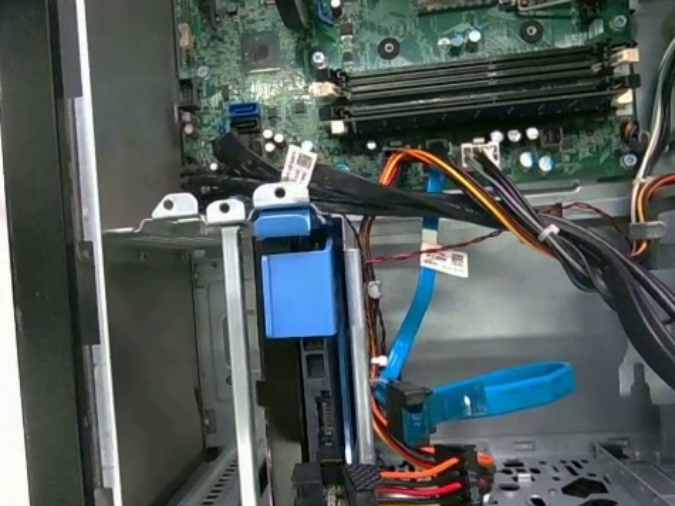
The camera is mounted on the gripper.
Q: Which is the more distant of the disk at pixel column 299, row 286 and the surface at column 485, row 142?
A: The surface at column 485, row 142.
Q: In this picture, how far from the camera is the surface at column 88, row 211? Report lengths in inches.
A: Approximately 6.7 in.
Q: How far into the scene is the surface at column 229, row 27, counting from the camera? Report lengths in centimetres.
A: Approximately 32.3 cm.
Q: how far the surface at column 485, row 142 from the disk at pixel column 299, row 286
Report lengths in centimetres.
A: Approximately 17.2 cm.
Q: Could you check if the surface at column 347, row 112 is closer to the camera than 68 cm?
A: Yes.
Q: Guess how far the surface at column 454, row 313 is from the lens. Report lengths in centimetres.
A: Approximately 32.9 cm.
